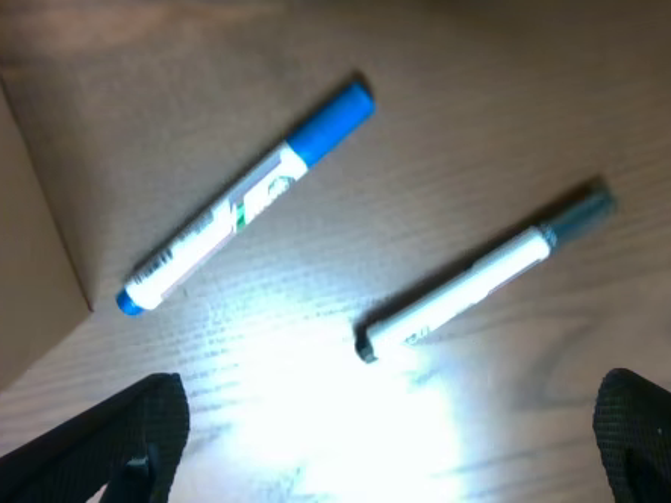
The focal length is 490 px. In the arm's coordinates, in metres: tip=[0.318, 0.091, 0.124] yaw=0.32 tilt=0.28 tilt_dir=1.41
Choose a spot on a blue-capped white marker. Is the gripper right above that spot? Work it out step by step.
Blue-capped white marker: at (321, 132)
Spot straight below the gripper: (349, 250)
Error right in the picture ≈ -0.012 m
Error up in the picture ≈ 0.053 m
Picture right, in the arm's axes = (cos(yaw), sin(yaw)) = (cos(0.32), sin(0.32)) = (0.949, 0.315)
Picture up, in the arm's axes = (-sin(yaw), cos(yaw)) = (-0.315, 0.949)
Move = error right × picture right + error up × picture up = -0.012 × (0.949, 0.315) + 0.053 × (-0.315, 0.949) = (-0.028, 0.047) m
Goal = tip + move = (0.318, 0.091) + (-0.028, 0.047) = (0.290, 0.138) m
Length of the move = √((-0.028)² + 0.047²) = 0.055 m
Lined up (within 0.02 m)? 0.055 ≥ 0.02, so no
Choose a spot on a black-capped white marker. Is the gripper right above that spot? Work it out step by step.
Black-capped white marker: at (527, 250)
Spot straight below the gripper: (349, 250)
Error right in the picture ≈ 0.080 m
Error up in the picture ≈ 0.001 m
Picture right, in the arm's axes = (cos(yaw), sin(yaw)) = (cos(0.32), sin(0.32)) = (0.949, 0.315)
Picture up, in the arm's axes = (-sin(yaw), cos(yaw)) = (-0.315, 0.949)
Move = error right × picture right + error up × picture up = 0.080 × (0.949, 0.315) + 0.001 × (-0.315, 0.949) = (0.076, 0.026) m
Goal = tip + move = (0.318, 0.091) + (0.076, 0.026) = (0.394, 0.117) m
Length of the move = √(0.076² + 0.026²) = 0.080 m
Lined up (within 0.02 m)? 0.080 ≥ 0.02, so no
